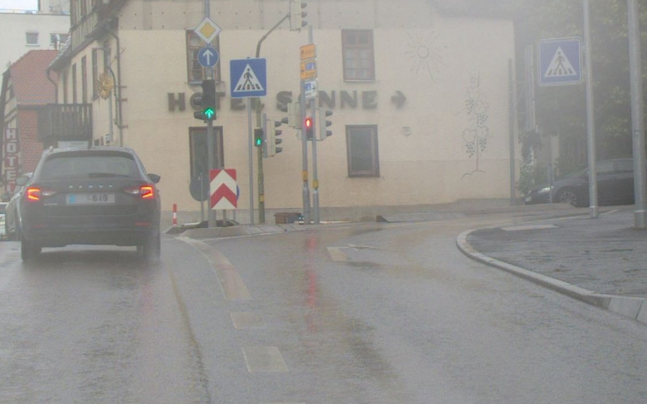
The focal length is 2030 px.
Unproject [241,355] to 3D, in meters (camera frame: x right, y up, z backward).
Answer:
(-1.62, -3.01, -40.23)

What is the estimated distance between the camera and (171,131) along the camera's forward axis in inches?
2482

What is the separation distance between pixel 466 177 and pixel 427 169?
4.32ft

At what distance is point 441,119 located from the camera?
6528 cm

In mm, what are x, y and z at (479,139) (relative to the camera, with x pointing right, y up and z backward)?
(5011, 2013, -65598)

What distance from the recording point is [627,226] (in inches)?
1238

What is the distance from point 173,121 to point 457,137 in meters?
9.24

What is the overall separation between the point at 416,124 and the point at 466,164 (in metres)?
2.07

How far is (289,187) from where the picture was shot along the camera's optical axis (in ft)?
209

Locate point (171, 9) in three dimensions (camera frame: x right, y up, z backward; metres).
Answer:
(-4.74, 5.95, -63.25)

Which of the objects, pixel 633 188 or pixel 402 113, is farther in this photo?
pixel 402 113

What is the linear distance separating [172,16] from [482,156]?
1097cm

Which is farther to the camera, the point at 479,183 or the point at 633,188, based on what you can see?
the point at 479,183

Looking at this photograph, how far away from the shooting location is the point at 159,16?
63.2 m

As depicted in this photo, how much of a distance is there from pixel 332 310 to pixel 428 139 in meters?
26.9

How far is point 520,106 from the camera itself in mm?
66029

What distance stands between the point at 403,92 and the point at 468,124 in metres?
2.37

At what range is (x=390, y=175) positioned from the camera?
6471cm

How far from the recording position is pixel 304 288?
38952 millimetres

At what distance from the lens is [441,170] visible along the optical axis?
65149 millimetres
